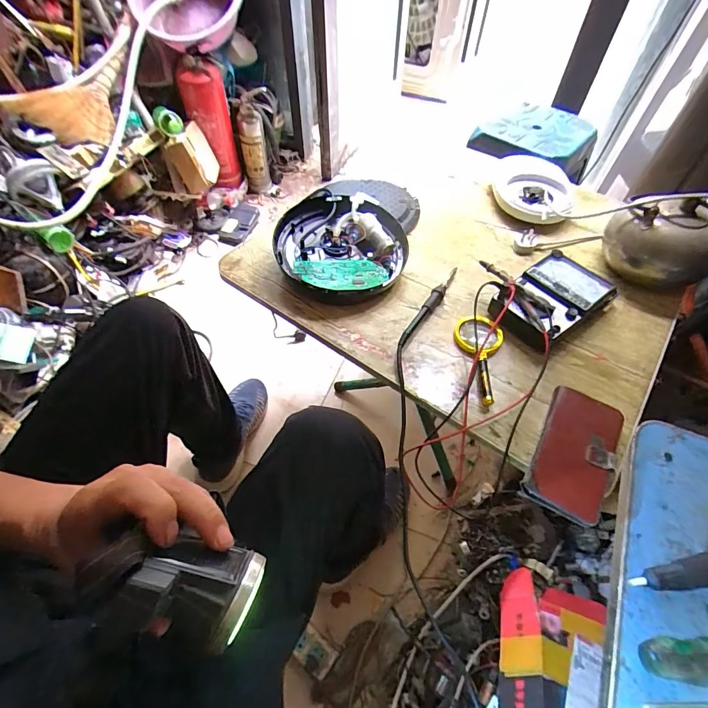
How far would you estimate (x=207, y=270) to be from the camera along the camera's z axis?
1.369 m

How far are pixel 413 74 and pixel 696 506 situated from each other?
2.525 meters

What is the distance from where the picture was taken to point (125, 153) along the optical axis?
1.214 meters

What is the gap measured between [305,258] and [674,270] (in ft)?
1.892

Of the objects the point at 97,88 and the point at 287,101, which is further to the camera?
the point at 287,101

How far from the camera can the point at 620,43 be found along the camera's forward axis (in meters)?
1.196

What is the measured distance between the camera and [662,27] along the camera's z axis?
1109 millimetres

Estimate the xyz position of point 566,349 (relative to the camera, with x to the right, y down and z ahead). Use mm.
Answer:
(314, -6, 583)

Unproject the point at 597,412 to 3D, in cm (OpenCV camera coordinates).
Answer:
(30.8, 7.3, 49.8)

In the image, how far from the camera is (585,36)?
3.847 ft

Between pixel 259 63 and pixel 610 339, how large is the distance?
174.1 centimetres

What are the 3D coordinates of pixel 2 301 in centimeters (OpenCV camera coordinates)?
(-94.6, -14.1, 106.2)

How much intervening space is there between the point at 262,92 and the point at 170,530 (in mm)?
1563

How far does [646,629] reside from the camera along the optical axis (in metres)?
0.389

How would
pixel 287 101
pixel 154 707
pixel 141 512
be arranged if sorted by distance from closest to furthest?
pixel 141 512 < pixel 154 707 < pixel 287 101

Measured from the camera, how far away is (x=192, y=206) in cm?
145.0

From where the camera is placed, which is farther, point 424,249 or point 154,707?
point 424,249

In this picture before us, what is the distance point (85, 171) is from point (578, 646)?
1516 mm

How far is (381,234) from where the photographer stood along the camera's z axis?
657mm

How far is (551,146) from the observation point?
1024mm

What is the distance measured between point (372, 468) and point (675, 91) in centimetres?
109.6

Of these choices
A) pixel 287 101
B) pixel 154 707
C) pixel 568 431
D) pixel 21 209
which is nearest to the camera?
pixel 154 707

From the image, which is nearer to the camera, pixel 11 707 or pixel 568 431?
pixel 11 707
